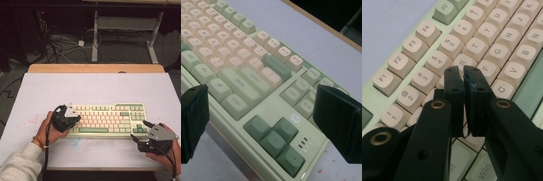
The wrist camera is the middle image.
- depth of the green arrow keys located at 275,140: 13.7 centimetres
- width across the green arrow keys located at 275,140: 1.7 centimetres
